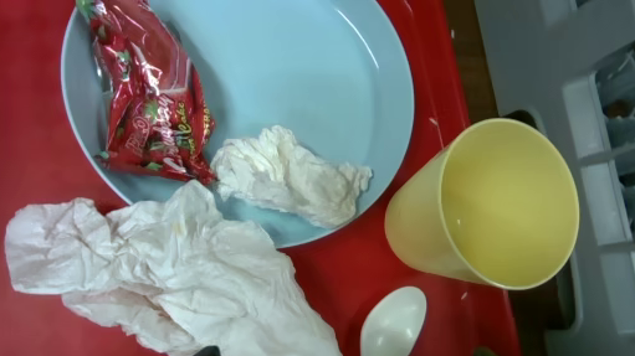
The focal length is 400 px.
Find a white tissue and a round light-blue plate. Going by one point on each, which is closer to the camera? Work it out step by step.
White tissue: pixel (168, 272), depth ≈ 17.4 cm
Round light-blue plate: pixel (301, 60), depth ≈ 24.6 cm
Compare the depths: 17.4 < 24.6
Closer to the camera: white tissue
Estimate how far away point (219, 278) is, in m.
0.171
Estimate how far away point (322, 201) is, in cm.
20.4
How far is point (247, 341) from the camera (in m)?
0.201
